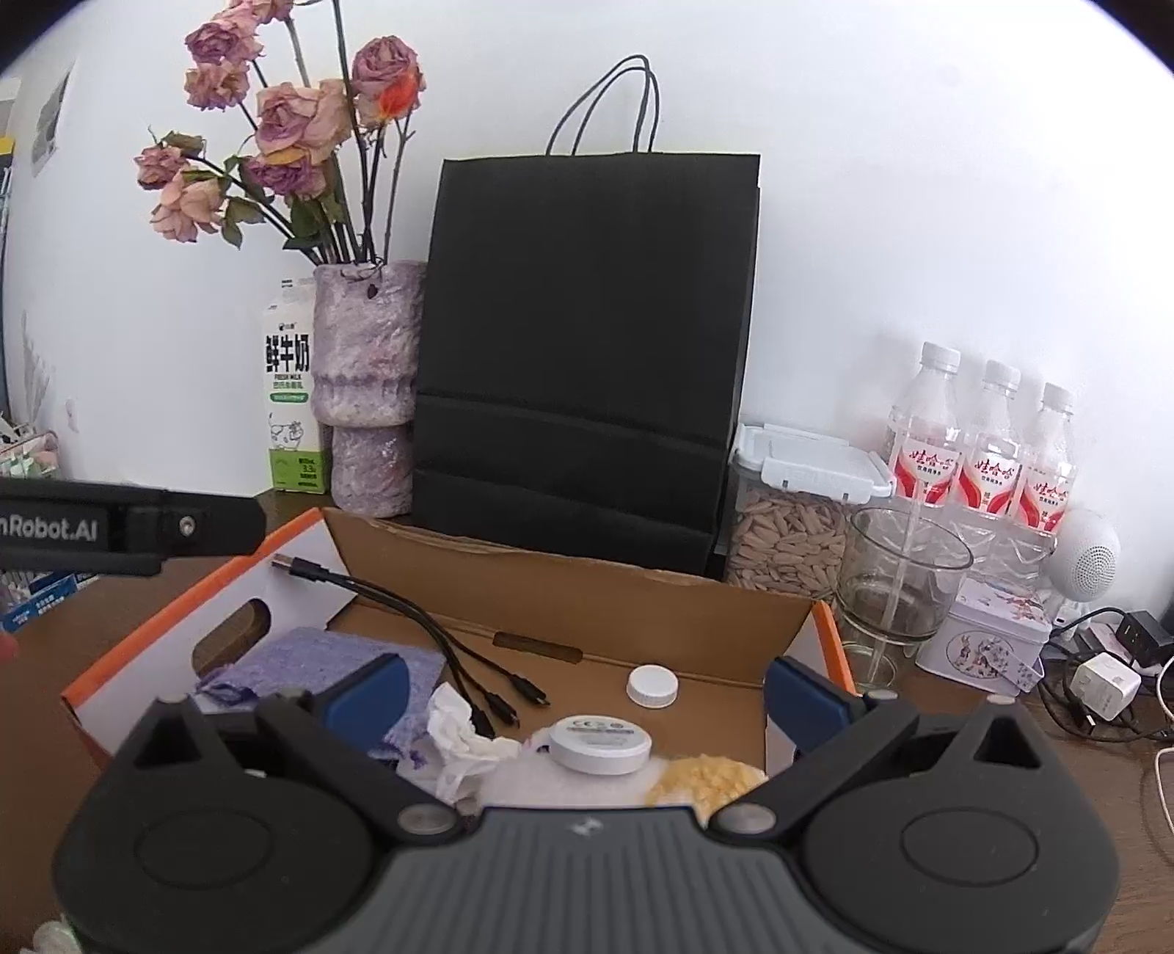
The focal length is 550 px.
In this image, is the white bottle cap narrower than 80 millimeters?
=> Yes
I'm wondering how far the seed jar seen at x=796, y=529 is from the white round case seen at x=598, y=743. [mm] A rough figure will do. Digits only.
=> 236
I'd like to know which is nearer the camera: the seed jar or the white bottle cap.
=> white bottle cap
